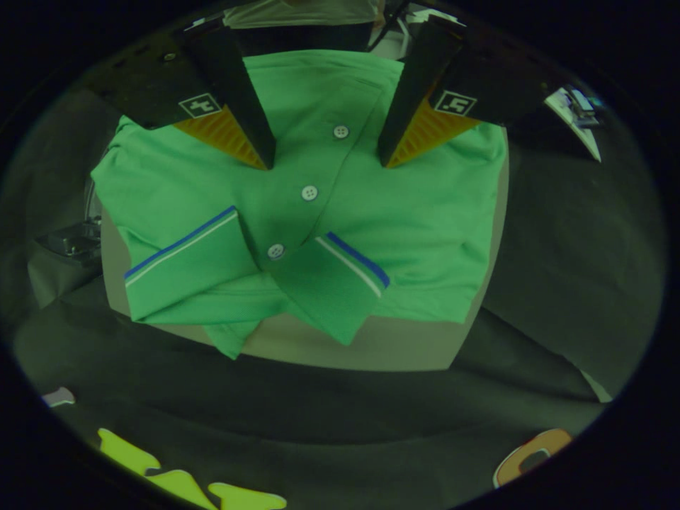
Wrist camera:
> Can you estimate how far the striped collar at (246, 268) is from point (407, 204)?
It comes to 9.5 centimetres.
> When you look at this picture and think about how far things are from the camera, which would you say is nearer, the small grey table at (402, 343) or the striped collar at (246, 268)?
The striped collar is closest.
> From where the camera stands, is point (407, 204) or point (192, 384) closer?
Point (407, 204), it seems.
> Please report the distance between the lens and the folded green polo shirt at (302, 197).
Its depth is about 11.6 centimetres.
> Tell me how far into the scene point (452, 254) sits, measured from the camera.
Looks like 12.3 centimetres.
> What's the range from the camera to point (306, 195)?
I'd say 11.5 centimetres.
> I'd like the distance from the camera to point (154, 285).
Point (154, 285) sits about 10.3 centimetres away.
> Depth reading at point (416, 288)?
Around 12.8 centimetres.
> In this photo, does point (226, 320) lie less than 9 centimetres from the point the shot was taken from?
No.
